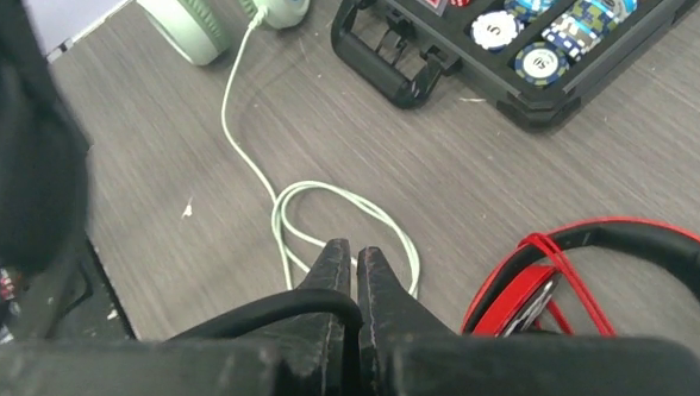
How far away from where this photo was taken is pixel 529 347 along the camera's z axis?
34 mm

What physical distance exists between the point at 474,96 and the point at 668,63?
0.17m

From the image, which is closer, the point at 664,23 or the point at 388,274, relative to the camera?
the point at 388,274

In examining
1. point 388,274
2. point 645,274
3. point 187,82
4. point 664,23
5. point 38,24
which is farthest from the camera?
point 38,24

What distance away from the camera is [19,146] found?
16.6 centimetres

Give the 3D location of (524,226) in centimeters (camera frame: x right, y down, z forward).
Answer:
(14.1, 2.3, 41.2)

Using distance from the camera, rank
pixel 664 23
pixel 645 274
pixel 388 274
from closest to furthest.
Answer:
pixel 388 274
pixel 645 274
pixel 664 23

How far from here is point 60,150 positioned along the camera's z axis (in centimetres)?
18.7

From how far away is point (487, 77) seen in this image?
416 mm

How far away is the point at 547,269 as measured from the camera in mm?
327

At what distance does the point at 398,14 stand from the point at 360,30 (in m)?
0.07

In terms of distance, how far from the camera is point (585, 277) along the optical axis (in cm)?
38.5

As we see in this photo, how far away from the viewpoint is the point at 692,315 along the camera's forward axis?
35.5 cm

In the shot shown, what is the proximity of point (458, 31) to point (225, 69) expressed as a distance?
0.871 ft

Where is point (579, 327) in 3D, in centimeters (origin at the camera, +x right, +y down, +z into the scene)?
(16.8, 9.5, 37.3)

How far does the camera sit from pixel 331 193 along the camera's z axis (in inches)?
18.61

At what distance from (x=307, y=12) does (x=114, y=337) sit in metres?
0.39

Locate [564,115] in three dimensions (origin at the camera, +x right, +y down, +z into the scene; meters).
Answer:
(0.179, -0.069, 0.423)

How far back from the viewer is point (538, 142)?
0.44 metres

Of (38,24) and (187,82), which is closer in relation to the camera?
(187,82)

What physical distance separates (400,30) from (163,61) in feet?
0.97

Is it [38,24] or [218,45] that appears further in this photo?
[38,24]

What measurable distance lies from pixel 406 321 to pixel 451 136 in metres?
0.39
